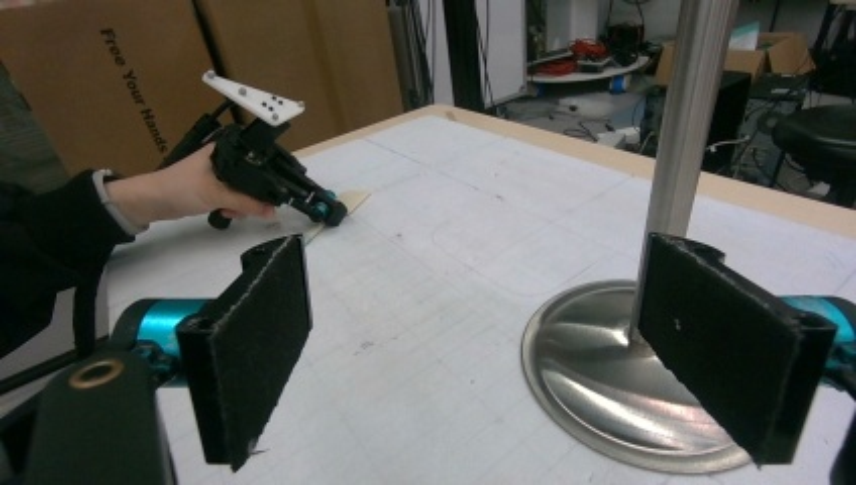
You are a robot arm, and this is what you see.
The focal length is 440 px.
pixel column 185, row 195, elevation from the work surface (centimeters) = 6.9
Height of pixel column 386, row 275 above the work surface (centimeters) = 0.0
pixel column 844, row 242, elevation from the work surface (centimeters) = 0.0
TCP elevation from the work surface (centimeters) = 15.5
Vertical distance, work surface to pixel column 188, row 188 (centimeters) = 7.4
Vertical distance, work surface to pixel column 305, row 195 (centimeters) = 4.4
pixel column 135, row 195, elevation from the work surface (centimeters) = 7.9
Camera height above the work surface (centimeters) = 22.0
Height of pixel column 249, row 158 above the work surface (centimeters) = 9.2
